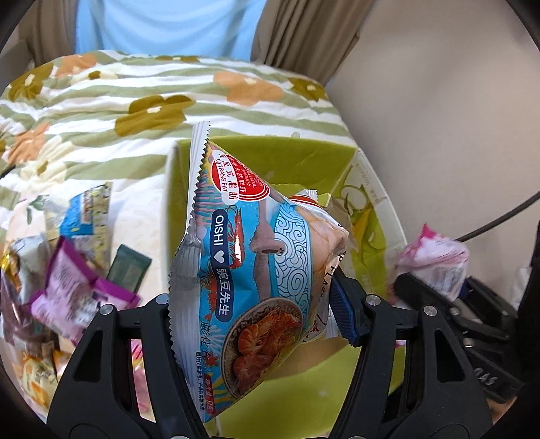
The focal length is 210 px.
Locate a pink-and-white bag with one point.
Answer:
[435, 257]

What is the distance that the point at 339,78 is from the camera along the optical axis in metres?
1.12

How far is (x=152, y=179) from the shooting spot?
0.51 meters

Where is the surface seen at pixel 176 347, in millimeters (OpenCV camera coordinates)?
(-32, 48, 54)

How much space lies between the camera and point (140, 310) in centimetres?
6.9

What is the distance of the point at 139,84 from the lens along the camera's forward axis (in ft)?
2.07

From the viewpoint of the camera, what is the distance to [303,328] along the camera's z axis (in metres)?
0.09

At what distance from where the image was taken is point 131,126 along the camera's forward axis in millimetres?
552

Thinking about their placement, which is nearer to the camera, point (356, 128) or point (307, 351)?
point (307, 351)

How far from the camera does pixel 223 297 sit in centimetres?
6.5

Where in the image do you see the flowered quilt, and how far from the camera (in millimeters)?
(135, 95), 604 millimeters

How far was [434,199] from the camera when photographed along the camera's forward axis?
24.33 inches

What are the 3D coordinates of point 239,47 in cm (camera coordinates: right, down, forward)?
(-21.1, -108.2, 107.8)

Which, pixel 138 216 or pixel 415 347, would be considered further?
pixel 138 216

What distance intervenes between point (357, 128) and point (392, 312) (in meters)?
1.19

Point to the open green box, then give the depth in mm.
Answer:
(304,159), 289 mm

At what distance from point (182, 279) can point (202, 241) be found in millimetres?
15

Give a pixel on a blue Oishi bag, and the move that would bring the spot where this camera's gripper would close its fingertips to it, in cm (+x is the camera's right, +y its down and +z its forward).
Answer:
(243,263), offset (-0.9, -1.6, -6.1)

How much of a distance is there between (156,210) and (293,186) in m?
0.22

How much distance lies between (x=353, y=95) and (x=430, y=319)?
1.30 meters

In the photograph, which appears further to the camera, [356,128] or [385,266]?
[356,128]
